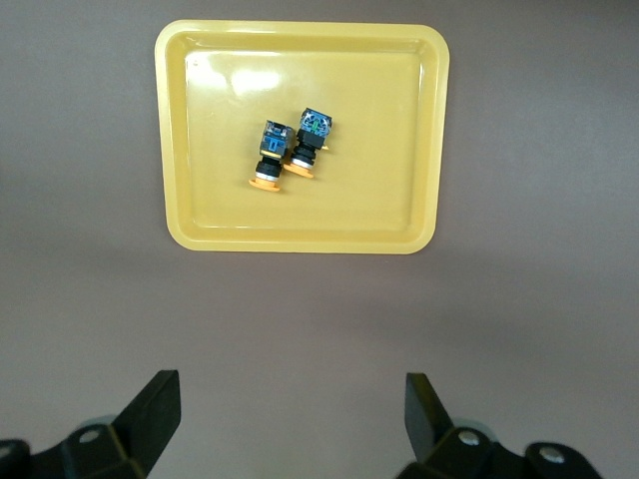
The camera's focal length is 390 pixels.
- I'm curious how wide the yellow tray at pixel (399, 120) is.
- roughly 33.4 cm
